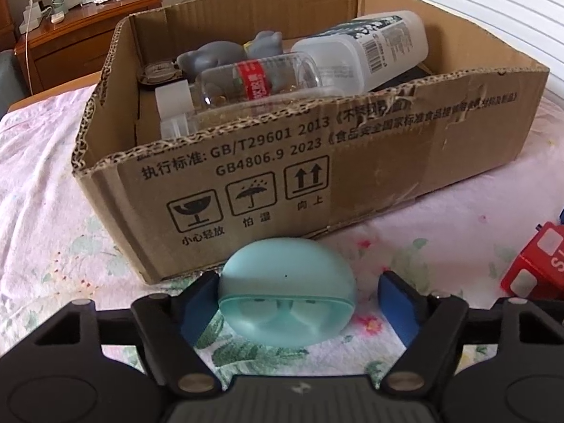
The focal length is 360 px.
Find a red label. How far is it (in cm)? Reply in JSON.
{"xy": [253, 84], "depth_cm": 18.4}
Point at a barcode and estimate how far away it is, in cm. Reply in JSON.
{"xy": [366, 46], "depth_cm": 20.1}
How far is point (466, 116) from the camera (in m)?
0.16
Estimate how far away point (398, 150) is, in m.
0.16
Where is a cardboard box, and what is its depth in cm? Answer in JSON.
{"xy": [305, 170], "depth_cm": 14.7}
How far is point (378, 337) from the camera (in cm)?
14.5
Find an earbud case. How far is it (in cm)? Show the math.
Location: (286, 294)
Opposite edges: (218, 293), (356, 293)
Span in the image = 356 - 218 = 138 px
Physical span ≈ 5.5 cm
Distance = focal length × physical span / span in the image = 360 × 5.5 / 138 = 14.3 cm
